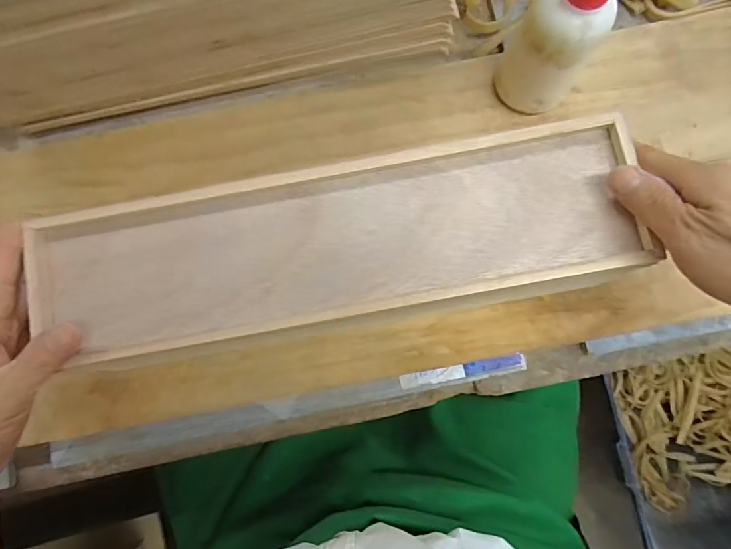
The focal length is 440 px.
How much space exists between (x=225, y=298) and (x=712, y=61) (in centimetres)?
44.8

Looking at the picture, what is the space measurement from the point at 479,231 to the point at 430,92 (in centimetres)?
16.8

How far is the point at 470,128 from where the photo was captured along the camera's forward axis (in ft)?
1.239

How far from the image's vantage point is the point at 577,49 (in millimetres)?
303

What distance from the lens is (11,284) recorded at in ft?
0.877

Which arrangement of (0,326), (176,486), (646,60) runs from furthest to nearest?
(176,486) > (646,60) > (0,326)

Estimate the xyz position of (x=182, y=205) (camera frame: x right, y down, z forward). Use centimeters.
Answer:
(-11.6, -4.3, 27.4)

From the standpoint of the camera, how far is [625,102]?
0.376 meters

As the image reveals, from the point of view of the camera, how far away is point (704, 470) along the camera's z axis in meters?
0.979

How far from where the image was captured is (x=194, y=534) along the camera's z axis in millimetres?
406

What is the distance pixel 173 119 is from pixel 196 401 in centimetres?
25.3

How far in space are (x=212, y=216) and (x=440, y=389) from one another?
22.8 cm

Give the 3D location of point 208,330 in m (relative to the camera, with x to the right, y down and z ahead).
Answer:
(-0.098, 0.035, 0.269)

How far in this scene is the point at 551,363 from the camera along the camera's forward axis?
0.373 m

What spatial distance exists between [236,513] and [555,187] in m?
0.382

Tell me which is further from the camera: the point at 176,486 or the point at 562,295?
the point at 176,486

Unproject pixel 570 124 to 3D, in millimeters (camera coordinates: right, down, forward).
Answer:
(129, -94, 282)

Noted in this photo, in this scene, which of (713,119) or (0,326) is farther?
(713,119)

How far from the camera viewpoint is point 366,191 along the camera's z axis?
0.287 m

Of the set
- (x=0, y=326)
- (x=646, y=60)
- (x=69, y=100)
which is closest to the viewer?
(x=0, y=326)

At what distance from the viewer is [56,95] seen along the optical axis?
330mm

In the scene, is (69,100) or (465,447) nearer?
(69,100)

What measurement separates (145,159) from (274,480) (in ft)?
1.022
